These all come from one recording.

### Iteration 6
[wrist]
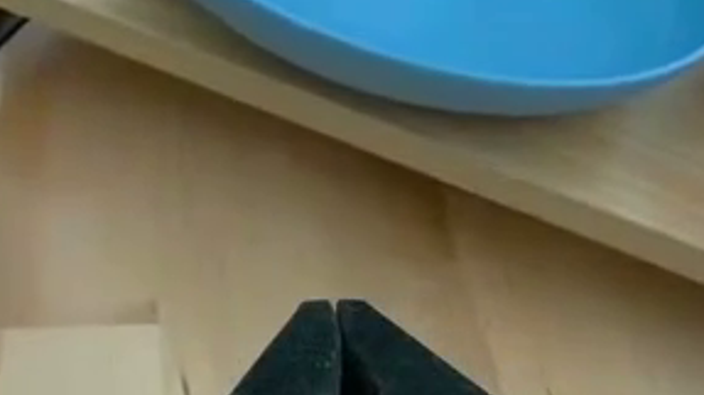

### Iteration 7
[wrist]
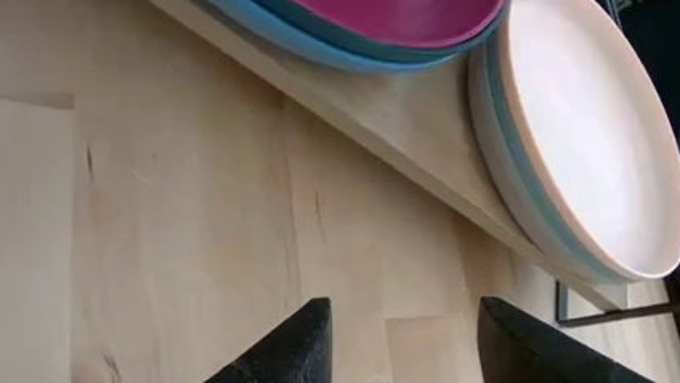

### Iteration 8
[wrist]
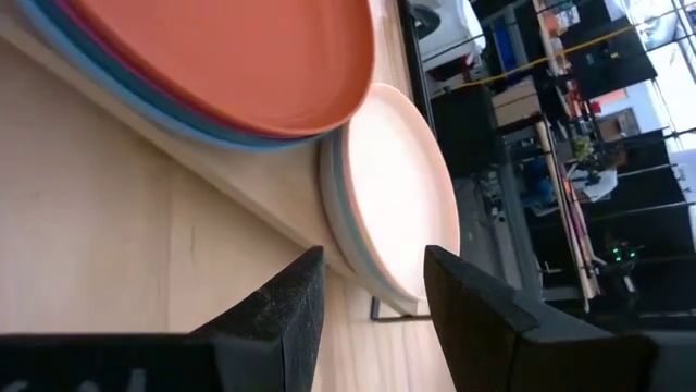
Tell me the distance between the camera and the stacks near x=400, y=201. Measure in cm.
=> 31.7 cm
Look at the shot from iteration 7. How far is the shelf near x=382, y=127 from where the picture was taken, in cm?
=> 23.4 cm
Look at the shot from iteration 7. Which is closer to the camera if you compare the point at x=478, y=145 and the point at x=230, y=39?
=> the point at x=230, y=39
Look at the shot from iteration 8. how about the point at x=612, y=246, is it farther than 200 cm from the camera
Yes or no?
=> yes
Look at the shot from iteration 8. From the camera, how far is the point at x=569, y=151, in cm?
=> 264.3 cm
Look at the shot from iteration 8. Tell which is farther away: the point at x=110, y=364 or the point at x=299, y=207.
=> the point at x=299, y=207
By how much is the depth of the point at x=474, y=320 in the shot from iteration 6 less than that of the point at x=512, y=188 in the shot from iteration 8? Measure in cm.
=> 262.2 cm
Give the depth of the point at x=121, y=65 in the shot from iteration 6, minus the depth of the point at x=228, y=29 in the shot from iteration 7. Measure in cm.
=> 7.1 cm
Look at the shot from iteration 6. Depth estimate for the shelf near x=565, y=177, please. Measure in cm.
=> 21.6 cm
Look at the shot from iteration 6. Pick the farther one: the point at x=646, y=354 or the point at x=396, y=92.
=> the point at x=646, y=354
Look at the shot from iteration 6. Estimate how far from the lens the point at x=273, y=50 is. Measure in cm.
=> 19.5 cm
